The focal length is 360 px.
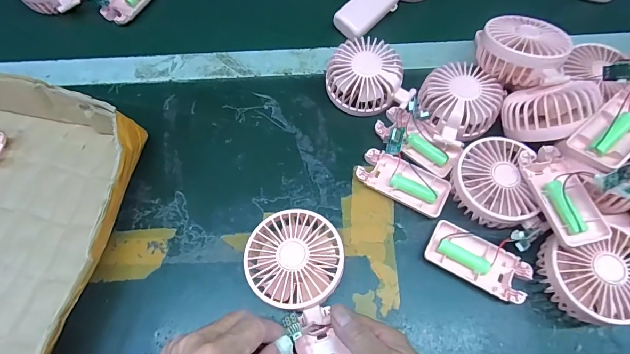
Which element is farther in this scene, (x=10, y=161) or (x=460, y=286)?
(x=10, y=161)

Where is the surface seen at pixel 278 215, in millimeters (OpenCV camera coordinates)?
(-34, 35, 337)

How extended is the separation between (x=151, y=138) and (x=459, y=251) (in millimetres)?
355

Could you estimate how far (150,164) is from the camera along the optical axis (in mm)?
408

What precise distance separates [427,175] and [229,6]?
0.41 meters

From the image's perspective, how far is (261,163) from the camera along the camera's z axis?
407 millimetres

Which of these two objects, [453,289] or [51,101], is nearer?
[453,289]

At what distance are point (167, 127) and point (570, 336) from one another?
46.2 centimetres

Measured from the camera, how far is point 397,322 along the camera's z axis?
336mm

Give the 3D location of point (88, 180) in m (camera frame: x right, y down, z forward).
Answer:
(-0.236, 0.004, 0.380)

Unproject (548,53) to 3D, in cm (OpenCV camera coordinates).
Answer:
(23.3, -12.3, 36.3)

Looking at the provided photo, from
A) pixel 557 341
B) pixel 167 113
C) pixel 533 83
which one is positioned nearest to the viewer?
pixel 557 341

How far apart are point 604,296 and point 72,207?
0.50 m

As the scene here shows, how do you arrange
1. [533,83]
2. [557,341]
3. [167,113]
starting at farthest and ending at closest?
[167,113], [533,83], [557,341]

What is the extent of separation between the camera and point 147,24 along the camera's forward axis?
0.52 meters

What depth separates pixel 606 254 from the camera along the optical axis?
31.3 cm

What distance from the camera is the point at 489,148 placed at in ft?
1.21

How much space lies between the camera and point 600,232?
315 mm

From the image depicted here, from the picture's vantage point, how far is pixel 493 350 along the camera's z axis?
0.32 meters

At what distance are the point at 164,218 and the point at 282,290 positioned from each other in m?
0.16

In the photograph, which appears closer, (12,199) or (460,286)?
(460,286)

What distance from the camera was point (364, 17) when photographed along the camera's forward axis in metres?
0.47

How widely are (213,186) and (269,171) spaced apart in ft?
0.21
